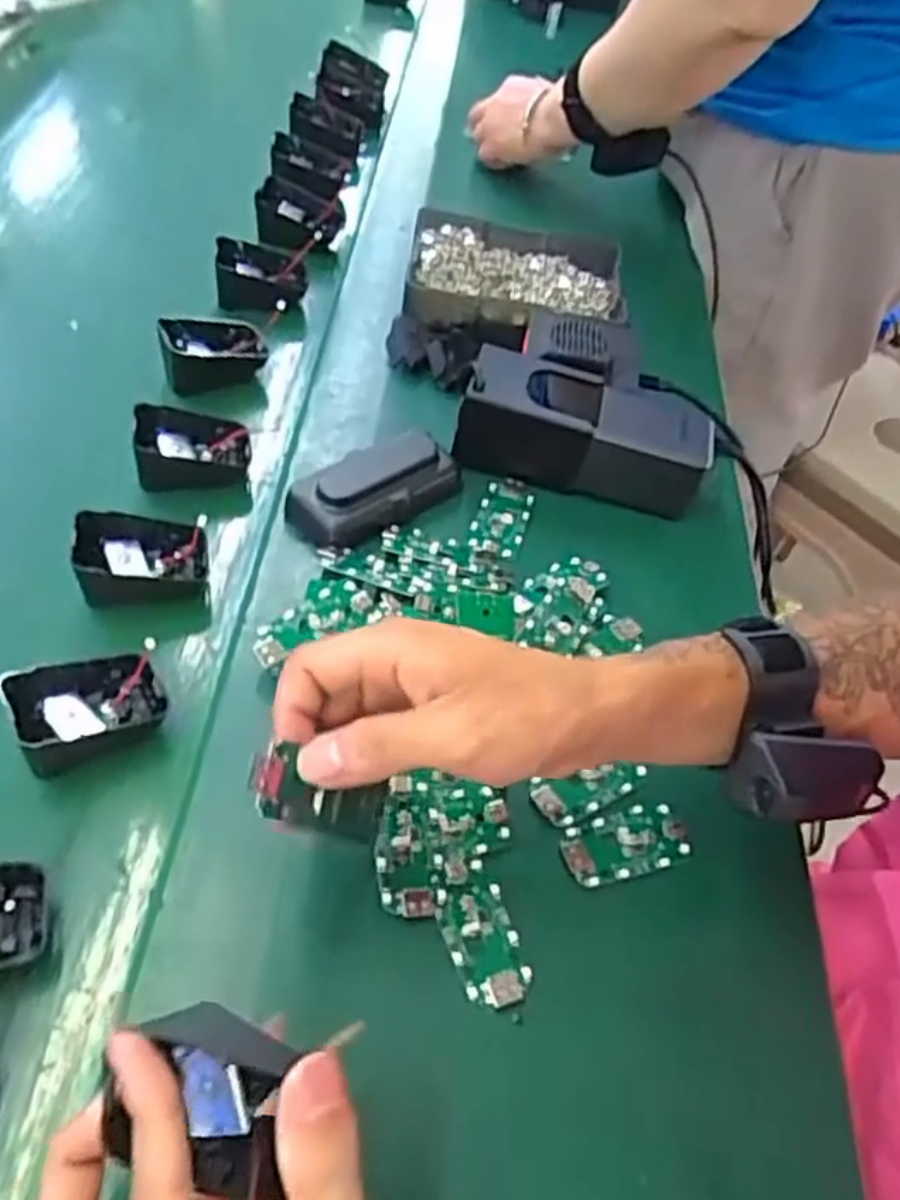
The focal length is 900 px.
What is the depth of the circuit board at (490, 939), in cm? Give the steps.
Edges: (460, 887), (509, 1010)
Physical size: about 5.7 cm
Apparent size = sqrt((509 - 460)^2 + (1010 - 887)^2) = 132 px
Depth = focal length * physical size / apparent size = 900 * 5.7 / 132 = 38.9 cm
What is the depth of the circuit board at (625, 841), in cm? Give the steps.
Edges: (564, 865), (683, 825)
Physical size: about 6.0 cm
Apparent size = sqrt((683 - 564)^2 + (865 - 825)^2) = 126 px
Depth = focal length * physical size / apparent size = 900 * 6.0 / 126 = 42.9 cm
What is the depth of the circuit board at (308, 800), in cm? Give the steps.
Edges: (254, 772), (380, 819)
Physical size: about 5.0 cm
Apparent size = sqrt((380 - 254)^2 + (819 - 772)^2) = 134 px
Depth = focal length * physical size / apparent size = 900 * 5.0 / 134 = 33.6 cm
